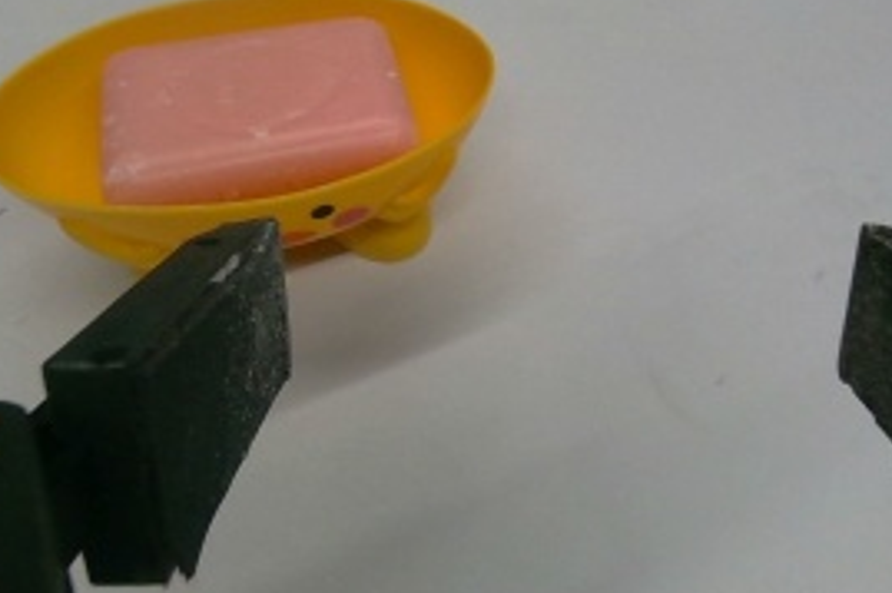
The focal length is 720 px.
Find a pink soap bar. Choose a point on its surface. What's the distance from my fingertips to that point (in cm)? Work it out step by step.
Where the fingertips would meet: at (555, 266), depth ~ 11.4 cm
Pink soap bar: at (263, 110), depth ~ 17.8 cm
Ahead = object depth - fingertip depth = 17.8 - 11.4 = 6.4 cm
Right of the fingertips ~ -6.7 cm
Down from the fingertips ~ -3.4 cm
Straight-line distance = sqrt(ahead**2 + right**2 + down**2) = sqrt(6.4**2 + (-6.7)**2 + (-3.4)**2) = 9.9 cm
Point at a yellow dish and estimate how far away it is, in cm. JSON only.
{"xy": [31, 130], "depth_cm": 18.3}
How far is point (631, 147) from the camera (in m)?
0.257
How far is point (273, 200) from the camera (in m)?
0.161
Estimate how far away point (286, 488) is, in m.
0.180
